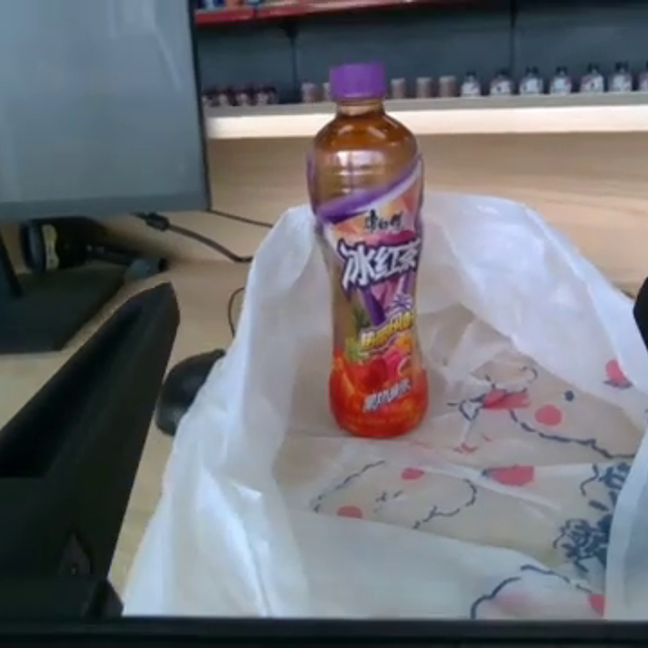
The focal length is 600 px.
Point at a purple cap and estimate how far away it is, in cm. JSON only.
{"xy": [357, 78], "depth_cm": 30.1}
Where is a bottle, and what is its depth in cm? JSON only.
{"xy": [364, 162], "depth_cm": 30.2}
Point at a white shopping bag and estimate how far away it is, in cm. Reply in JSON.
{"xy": [524, 513], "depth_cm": 30.5}
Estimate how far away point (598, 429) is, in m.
0.358
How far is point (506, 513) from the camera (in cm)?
30.6
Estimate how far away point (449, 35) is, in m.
1.775
